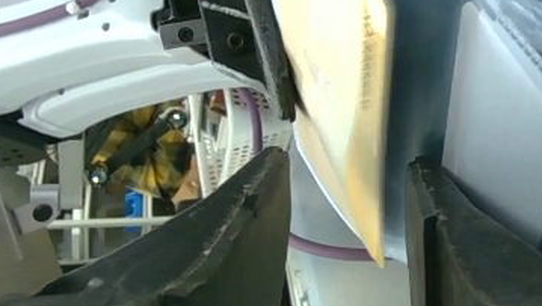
Q: Need the closer of pixel (447, 264) and pixel (85, 250) to the camera.
A: pixel (447, 264)
Q: Need the closer of pixel (384, 130) and pixel (38, 106) to the camera.
A: pixel (384, 130)
Q: distance from camera to pixel (76, 112) in inches? A rough figure will do. Number only.
A: 20
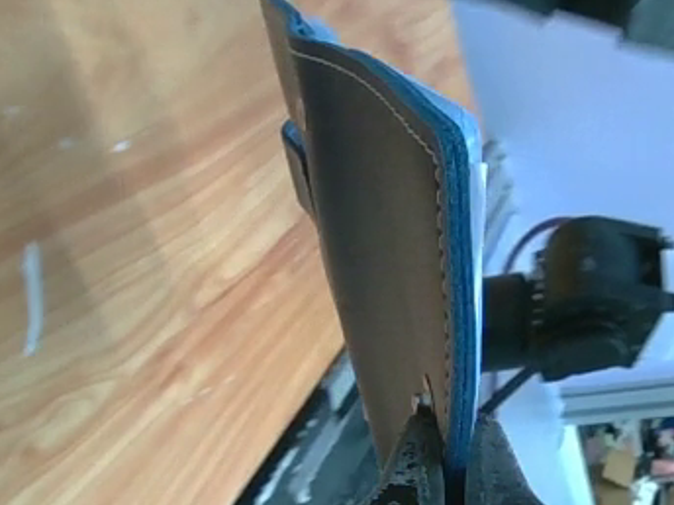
Q: Need the closer of pixel (98, 24) and pixel (441, 353) to the camera.
A: pixel (441, 353)
Q: Need the closer of pixel (625, 333) and pixel (251, 267) to the camera.
A: pixel (251, 267)
Q: distance from camera to pixel (155, 294) in inches? A rough figure will do. Number only.
A: 12
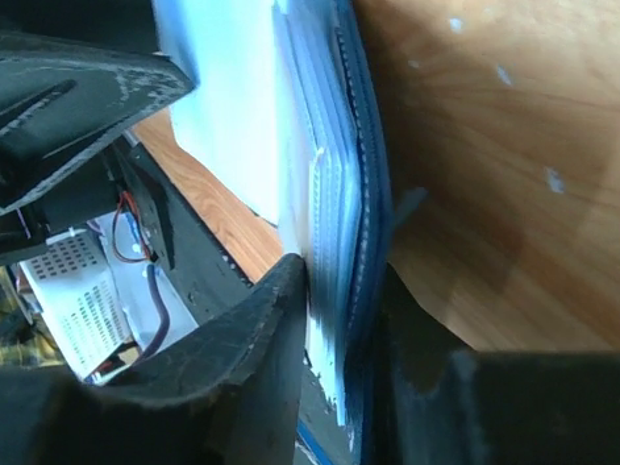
Q: Need the closer of pixel (9, 116) and pixel (342, 239) to the camera.
A: pixel (342, 239)
Q: Need the closer of pixel (353, 123) and pixel (571, 65) to the camera.
A: pixel (571, 65)
Q: distance from camera to pixel (510, 158) in inches? A rough figure will do. Number only.
A: 4
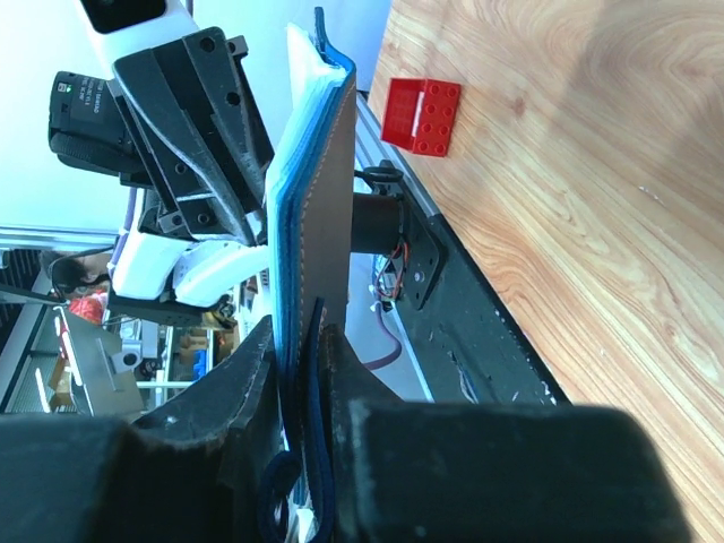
Q: Need the closer of pixel (497, 128) and pixel (567, 156) to the camera.
A: pixel (567, 156)
Q: Need the closer of pixel (669, 346) and pixel (192, 430) to the camera.
A: pixel (192, 430)
Q: distance from camera to pixel (635, 270) in inches? A rough figure will do. Number only.
A: 10
